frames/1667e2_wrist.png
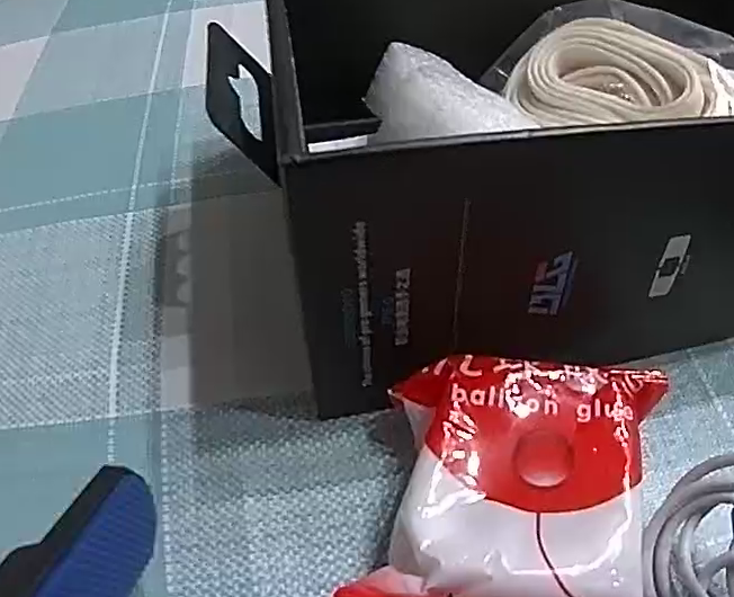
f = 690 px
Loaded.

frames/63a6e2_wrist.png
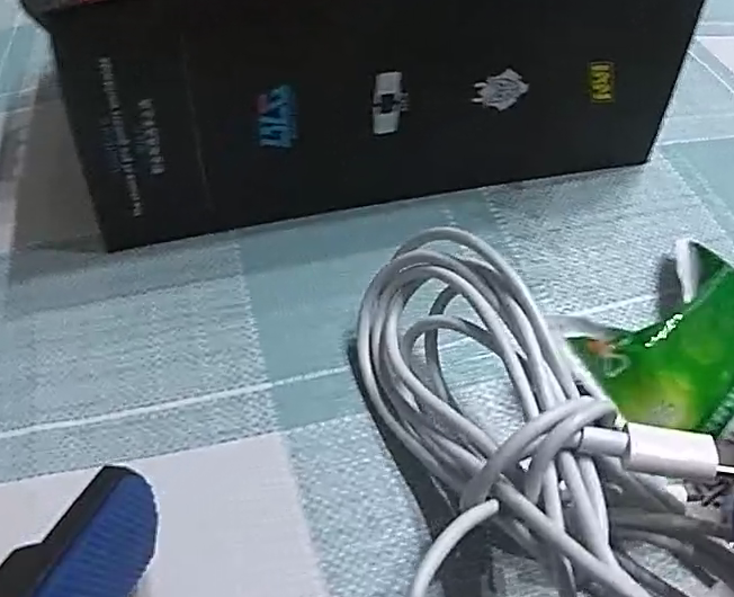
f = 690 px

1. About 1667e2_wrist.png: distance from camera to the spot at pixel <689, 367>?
16.5 cm.
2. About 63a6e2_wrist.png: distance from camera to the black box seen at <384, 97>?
Depth: 16.9 cm.
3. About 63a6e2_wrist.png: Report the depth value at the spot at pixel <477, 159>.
Estimated at 19.4 cm.
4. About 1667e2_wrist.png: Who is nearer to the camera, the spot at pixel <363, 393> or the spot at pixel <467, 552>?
The spot at pixel <467, 552>.
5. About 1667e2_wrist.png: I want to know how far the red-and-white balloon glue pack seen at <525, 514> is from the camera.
11.8 cm.
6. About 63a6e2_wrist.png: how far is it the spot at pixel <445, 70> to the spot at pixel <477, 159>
Looks like 3.4 cm.
